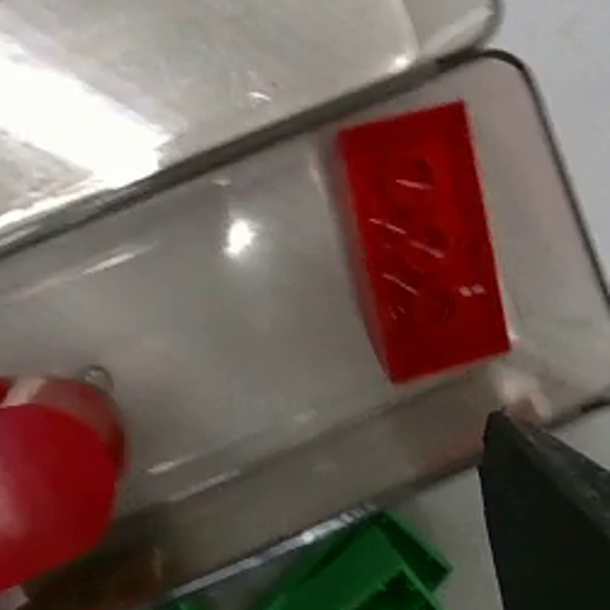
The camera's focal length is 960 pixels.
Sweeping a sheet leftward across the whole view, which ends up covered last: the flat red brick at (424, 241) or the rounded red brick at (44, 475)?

the rounded red brick

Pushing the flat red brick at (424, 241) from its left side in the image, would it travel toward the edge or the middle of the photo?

the edge

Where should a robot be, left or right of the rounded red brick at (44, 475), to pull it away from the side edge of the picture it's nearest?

right

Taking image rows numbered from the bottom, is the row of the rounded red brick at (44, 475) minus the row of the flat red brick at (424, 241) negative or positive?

negative

